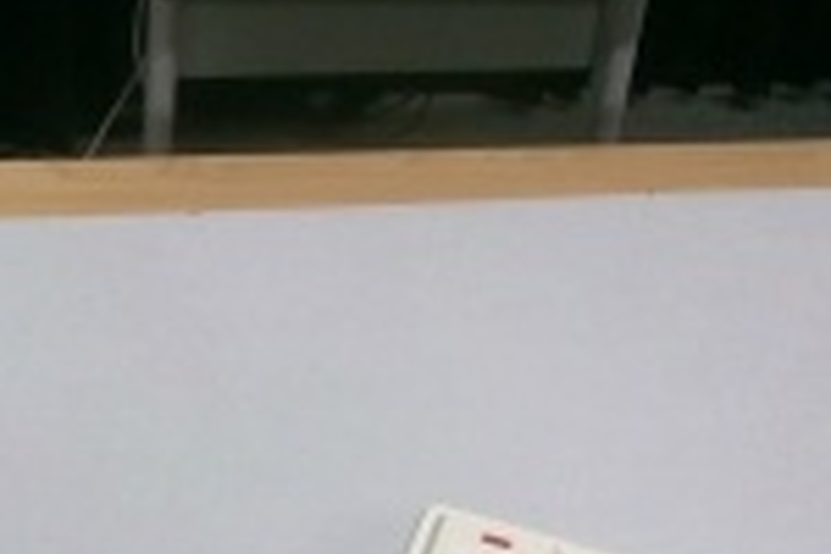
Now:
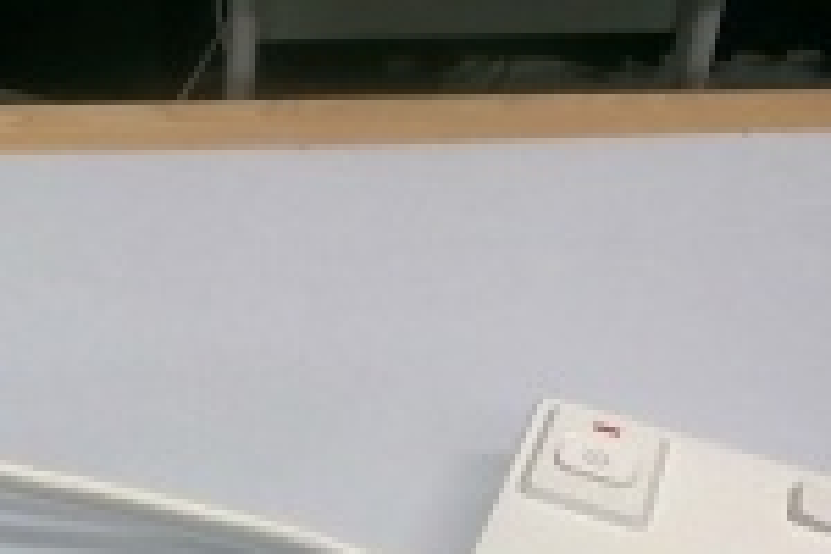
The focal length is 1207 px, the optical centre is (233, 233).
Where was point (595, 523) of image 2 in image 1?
out of view
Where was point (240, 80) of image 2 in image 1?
[158, 118]
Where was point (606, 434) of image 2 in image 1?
[495, 547]
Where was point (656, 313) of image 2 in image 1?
[556, 394]
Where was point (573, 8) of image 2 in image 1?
[490, 46]
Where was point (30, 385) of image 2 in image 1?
out of view
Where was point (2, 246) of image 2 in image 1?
out of view
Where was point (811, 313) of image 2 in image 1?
[714, 391]
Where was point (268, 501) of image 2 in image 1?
out of view
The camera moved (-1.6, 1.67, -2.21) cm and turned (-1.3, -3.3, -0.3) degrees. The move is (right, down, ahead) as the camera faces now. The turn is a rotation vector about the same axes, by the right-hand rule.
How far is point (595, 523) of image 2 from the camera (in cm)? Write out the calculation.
Same point in image 1: out of view, so can't triangulate
Depth by eye ≈ 27.0 cm
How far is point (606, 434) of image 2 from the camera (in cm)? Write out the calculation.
Same point in image 1: (495, 547)
Lens distortion: small
With the camera's turn undone = (495, 547) rotated by (1.3, 3.3, 0.3) degrees = (565, 524)
Parallax in y = 524 − 434 = 90 px
Pixels from centre = 524 − 233 = 291 px
Depth = (focal length × move down − pixels from centre × move ahead) ÷ parallax = (1207 × 1.67 − 291 × (-2.21)) ÷ 90 = (2015.69 − (-643.11)) ÷ 90 = 2658.8 ÷ 90 = 29.5 cm
